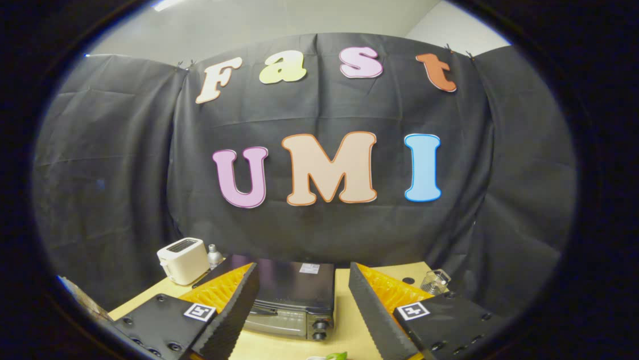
**Guess how far the spot at (308, 161) is from the lens. Tell me briefly.**
It's 706 mm away.

**Need depth of the spot at (197, 220) from the camera. Tell me briefly.**
About 796 mm from the camera.

**the camera and the spot at (309, 276) less than 200 mm apart?**
no

**For this image, determine the depth of the spot at (384, 198). Tell me briefly.**
Estimated at 699 mm.

**What's the as-the-crow-flies distance from the spot at (432, 249) to the spot at (210, 206)? Tell me briefly.**
Approximately 1081 mm.

**Report the depth value at the spot at (180, 123). Tell me briefly.**
The depth is 767 mm.

